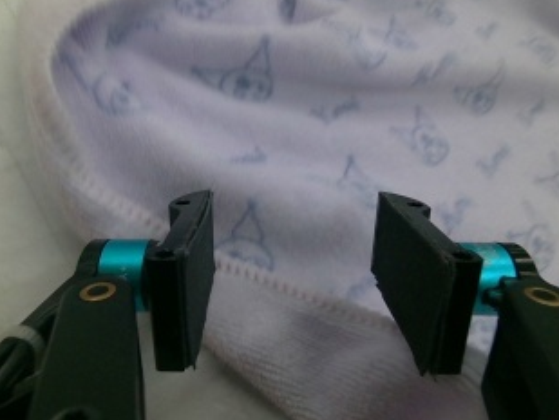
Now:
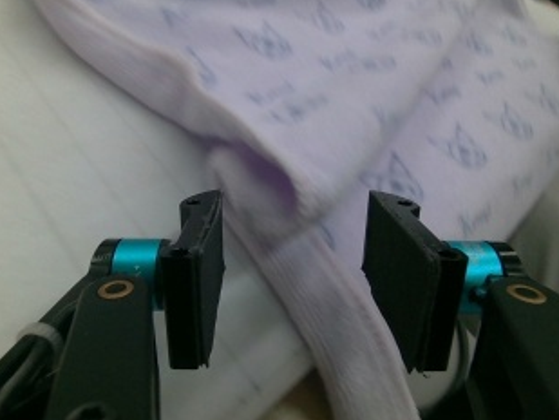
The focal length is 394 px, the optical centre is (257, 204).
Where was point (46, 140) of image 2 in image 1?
hidden
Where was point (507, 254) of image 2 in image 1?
on the gripper
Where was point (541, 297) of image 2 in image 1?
on the gripper
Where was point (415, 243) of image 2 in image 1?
on the gripper
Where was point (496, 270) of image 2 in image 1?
on the gripper
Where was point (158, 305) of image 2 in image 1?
on the gripper
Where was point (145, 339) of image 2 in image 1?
on the gripper
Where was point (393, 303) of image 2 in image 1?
on the gripper
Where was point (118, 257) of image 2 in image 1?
on the gripper
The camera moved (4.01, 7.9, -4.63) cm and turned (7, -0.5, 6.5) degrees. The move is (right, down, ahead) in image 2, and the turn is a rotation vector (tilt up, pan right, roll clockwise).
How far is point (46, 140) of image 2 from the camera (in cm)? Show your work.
Same point in image 1: hidden, so can't triangulate
Estimated depth ~ 13.0 cm
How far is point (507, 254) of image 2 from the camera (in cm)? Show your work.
Same point in image 1: it moves with the camera, so can't triangulate
Estimated depth ~ 7.6 cm
